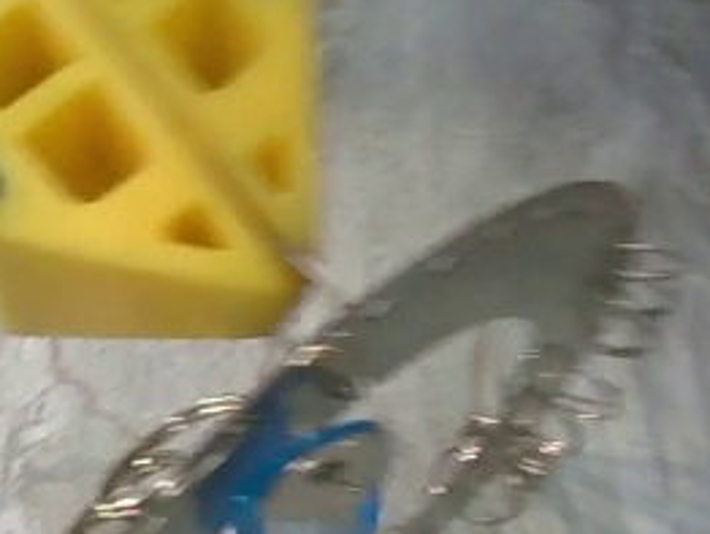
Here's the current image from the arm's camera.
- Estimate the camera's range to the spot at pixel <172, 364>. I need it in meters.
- Looks like 0.285 m.
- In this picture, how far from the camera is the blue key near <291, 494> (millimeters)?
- 139 mm, roughly.
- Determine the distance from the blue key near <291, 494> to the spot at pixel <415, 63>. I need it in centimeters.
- My estimate is 21.5 cm.
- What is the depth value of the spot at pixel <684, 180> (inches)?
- I'd say 12.0 in.
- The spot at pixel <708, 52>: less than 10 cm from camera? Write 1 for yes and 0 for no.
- 0
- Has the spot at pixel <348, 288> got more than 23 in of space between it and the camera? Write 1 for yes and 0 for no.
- 0
